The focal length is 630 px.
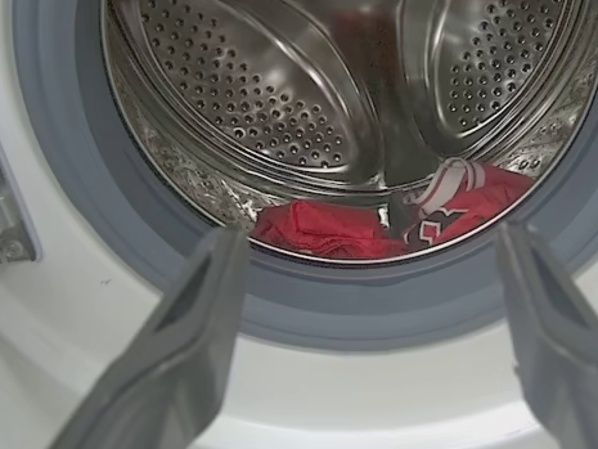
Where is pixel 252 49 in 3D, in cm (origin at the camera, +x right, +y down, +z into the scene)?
(-5.1, -19.3, 71.0)

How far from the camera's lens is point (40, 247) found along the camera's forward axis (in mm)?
383

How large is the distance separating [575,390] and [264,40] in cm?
67.2

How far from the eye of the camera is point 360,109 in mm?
736

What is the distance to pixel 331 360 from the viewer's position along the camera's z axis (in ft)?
1.368

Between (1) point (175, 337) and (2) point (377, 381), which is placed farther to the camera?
(2) point (377, 381)

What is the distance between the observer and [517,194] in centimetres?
48.3

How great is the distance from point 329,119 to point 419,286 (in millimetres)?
372

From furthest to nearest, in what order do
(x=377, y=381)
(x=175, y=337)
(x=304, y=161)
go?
(x=304, y=161) > (x=377, y=381) > (x=175, y=337)

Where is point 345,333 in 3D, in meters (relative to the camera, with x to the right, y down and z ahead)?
(0.029, 0.069, 0.403)

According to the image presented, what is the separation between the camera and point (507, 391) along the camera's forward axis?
41.8 cm

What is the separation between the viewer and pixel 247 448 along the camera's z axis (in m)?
0.434

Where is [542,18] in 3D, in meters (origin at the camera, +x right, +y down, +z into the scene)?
(0.269, -0.229, 0.672)

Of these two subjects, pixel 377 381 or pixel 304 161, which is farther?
pixel 304 161

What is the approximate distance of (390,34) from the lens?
0.687 meters

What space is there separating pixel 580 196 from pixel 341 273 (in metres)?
0.176

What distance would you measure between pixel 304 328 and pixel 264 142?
0.402 meters

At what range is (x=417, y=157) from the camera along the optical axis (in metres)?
0.762

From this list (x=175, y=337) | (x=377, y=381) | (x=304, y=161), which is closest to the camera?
(x=175, y=337)

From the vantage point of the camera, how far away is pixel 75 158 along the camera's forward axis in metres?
0.352

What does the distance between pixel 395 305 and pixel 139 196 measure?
0.169m

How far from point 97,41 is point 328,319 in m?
0.206
